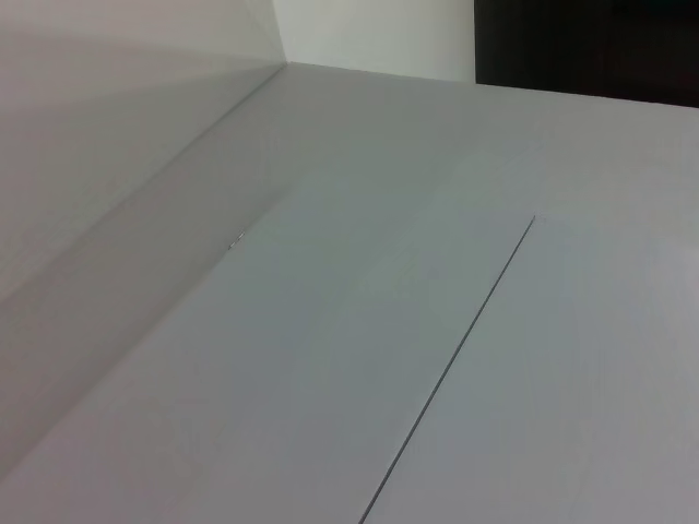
**How far does the spot at (637,34) lie from the point of view of this shot (millimeters)? Just the number.**
2172

**How far does the spot at (438,260) lie from the point of view of this shot (millimeters)? Just the number.**
922

**How far does the spot at (83,71) lie from the point of view of this shot (millimeters)? Just the number.**
1062

**How far does the spot at (478,164) lie from the point of view of this shot (millimeters)? Just the number.**
1089

**How far does the spot at (542,203) lie from the point of view of this shot (millimeters)? Just the number.**
981

